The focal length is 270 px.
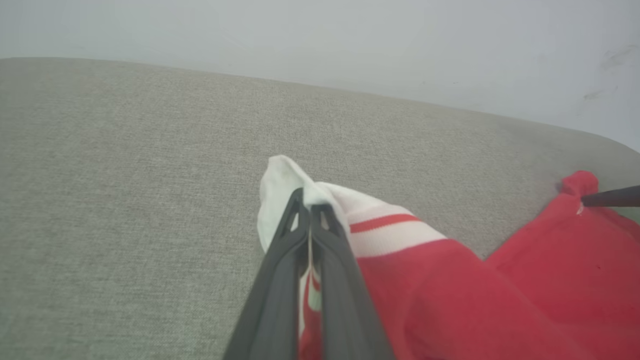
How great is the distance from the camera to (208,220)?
0.570ft

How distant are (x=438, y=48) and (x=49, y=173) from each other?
60.1 cm

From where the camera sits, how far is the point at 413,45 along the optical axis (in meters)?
0.507

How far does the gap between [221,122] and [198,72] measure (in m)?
0.131

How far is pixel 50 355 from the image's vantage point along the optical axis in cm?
11.1

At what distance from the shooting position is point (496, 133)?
13.90 inches

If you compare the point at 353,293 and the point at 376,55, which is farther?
the point at 376,55

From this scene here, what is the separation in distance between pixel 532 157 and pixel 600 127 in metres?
0.624

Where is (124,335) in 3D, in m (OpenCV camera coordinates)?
(-0.094, 0.074, 0.123)

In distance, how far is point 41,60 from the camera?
300 millimetres

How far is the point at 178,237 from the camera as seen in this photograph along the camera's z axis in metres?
0.162

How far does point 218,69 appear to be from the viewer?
51.6cm

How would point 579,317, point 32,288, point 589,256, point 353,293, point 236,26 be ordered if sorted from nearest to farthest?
1. point 353,293
2. point 32,288
3. point 579,317
4. point 589,256
5. point 236,26

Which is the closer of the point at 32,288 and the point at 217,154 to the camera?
the point at 32,288

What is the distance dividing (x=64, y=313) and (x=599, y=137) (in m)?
0.707

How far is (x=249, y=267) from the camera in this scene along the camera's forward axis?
0.157 m

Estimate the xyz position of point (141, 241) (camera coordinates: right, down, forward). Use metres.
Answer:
(-0.106, 0.037, 0.156)
